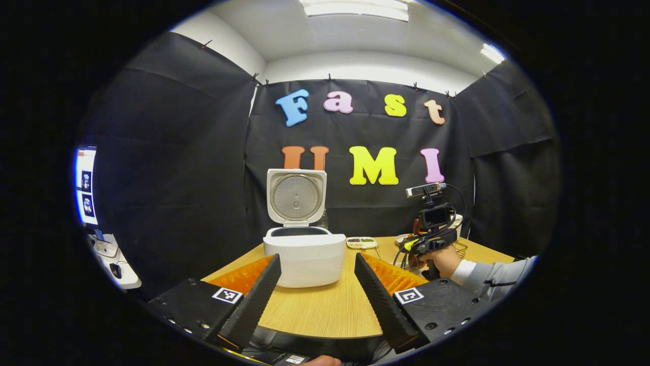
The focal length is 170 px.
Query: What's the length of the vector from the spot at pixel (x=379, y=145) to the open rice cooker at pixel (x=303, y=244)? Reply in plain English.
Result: 88.6cm
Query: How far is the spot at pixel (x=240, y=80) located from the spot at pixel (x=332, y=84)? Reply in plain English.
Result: 69.7cm
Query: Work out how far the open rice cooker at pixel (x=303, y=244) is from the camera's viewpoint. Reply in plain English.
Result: Estimated at 35.2cm.
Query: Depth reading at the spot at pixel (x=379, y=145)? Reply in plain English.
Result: 99.3cm or so.
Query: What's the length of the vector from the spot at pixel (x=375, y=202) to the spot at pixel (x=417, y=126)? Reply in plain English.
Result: Roughly 69.3cm in a straight line.
